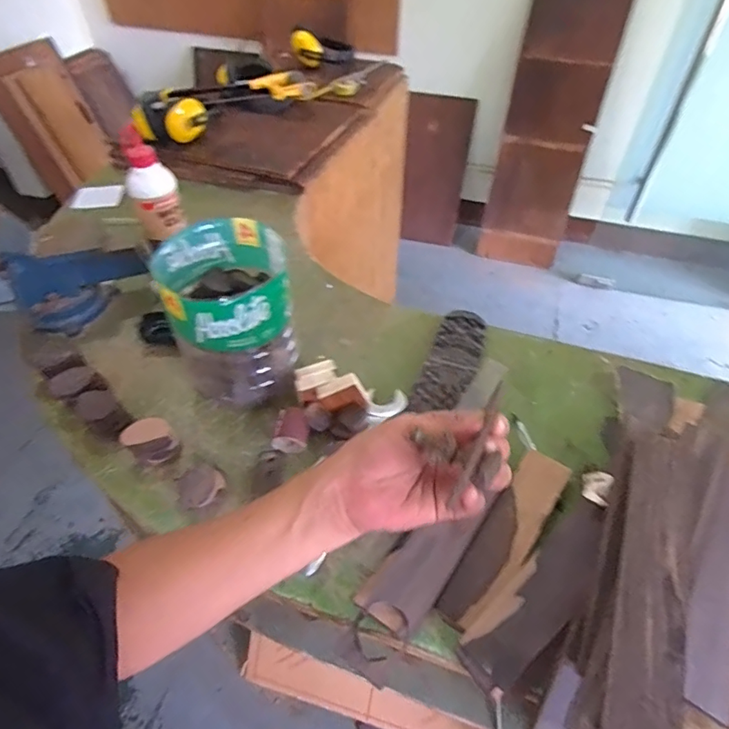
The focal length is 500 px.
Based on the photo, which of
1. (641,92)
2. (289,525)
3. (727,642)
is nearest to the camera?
(289,525)

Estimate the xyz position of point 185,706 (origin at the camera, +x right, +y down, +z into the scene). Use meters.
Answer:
(-0.458, 0.874, 1.286)

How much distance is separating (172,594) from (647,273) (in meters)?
2.638

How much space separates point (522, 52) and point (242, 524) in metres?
2.484

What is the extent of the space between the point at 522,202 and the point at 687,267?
843 millimetres

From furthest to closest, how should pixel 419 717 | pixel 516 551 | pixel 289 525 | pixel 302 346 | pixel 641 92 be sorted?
pixel 641 92 → pixel 419 717 → pixel 302 346 → pixel 516 551 → pixel 289 525

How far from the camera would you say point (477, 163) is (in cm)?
249.4

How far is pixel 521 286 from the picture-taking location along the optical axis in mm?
2610

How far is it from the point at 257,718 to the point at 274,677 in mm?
101

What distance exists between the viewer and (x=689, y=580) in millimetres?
425

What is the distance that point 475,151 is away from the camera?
2.476m

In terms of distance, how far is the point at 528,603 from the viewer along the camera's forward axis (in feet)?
1.509

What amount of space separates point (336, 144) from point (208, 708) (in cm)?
142.9

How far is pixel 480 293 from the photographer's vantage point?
2.630 meters

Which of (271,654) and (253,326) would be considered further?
(271,654)

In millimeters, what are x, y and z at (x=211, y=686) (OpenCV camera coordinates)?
(-398, 837, 1305)

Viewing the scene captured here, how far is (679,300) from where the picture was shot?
7.966ft

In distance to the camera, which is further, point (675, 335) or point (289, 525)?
point (675, 335)

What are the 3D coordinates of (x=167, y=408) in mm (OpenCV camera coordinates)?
(-255, 56, 651)

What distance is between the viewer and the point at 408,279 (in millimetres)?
2627

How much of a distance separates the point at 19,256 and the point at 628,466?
780mm

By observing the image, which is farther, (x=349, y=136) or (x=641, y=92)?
(x=641, y=92)

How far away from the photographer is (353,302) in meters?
0.801
